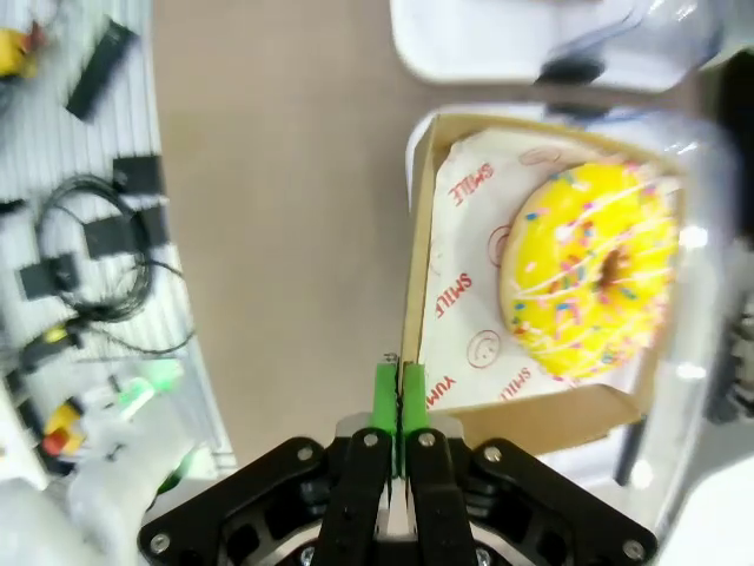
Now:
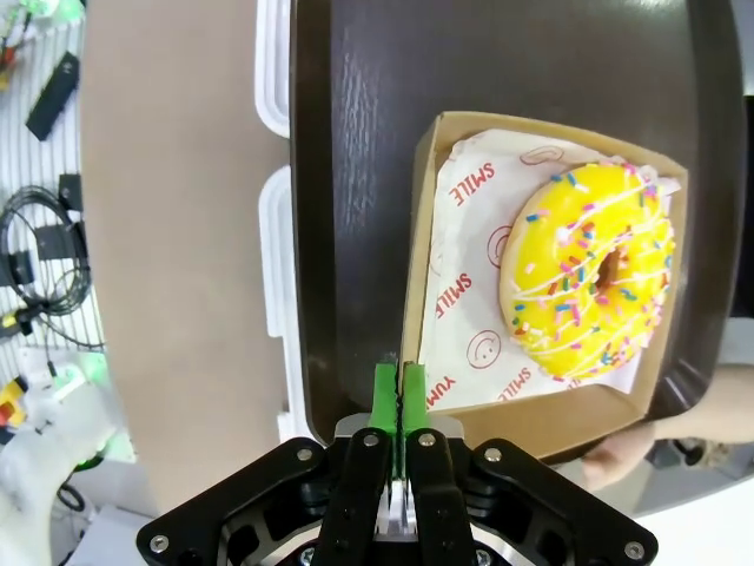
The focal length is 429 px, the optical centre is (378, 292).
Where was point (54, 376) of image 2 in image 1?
[118, 392]
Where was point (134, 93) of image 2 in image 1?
[231, 43]
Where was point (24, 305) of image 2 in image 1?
[74, 315]
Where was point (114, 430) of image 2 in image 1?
[193, 445]
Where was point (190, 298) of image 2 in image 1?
[315, 276]
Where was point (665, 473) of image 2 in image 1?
[722, 430]
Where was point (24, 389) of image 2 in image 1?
[80, 412]
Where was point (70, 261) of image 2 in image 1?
[129, 257]
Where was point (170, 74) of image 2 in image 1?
[276, 21]
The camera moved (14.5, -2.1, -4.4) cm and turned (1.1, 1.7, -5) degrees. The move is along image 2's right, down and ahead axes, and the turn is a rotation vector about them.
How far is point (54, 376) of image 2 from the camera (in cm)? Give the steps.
In image 1: (118, 392)
Lens distortion: too large to triangulate
Depth: about 60.6 cm
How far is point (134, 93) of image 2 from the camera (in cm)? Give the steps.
In image 1: (231, 43)
Lens distortion: too large to triangulate
Depth: about 39.6 cm
